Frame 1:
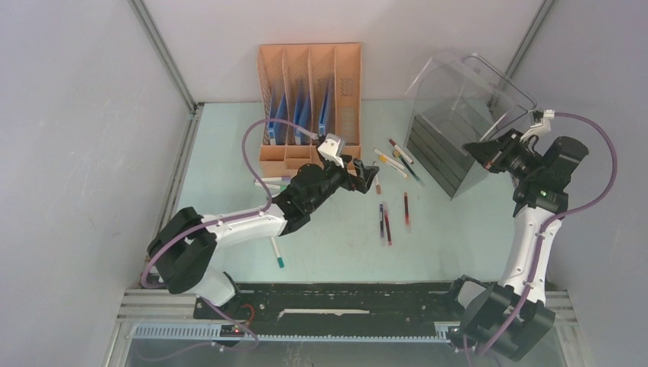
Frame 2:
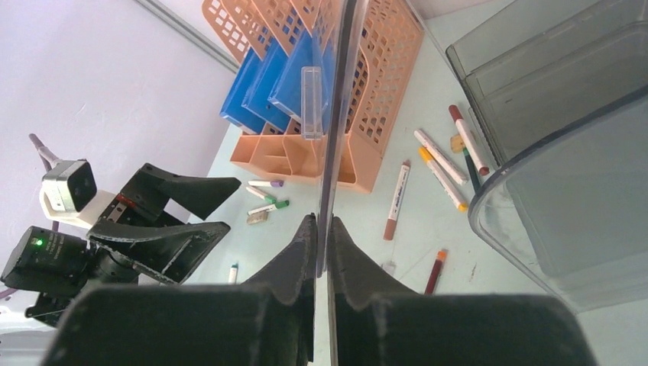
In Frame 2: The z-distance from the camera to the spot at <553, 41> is 32.5 cm.
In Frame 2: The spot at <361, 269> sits 8.6 cm from the camera.
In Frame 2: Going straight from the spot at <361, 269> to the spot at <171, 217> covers 37.5 cm.
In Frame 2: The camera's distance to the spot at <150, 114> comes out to 91.0 cm.
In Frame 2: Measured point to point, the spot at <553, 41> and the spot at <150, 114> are 92.7 cm apart.
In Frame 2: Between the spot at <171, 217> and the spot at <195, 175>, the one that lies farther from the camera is the spot at <195, 175>.
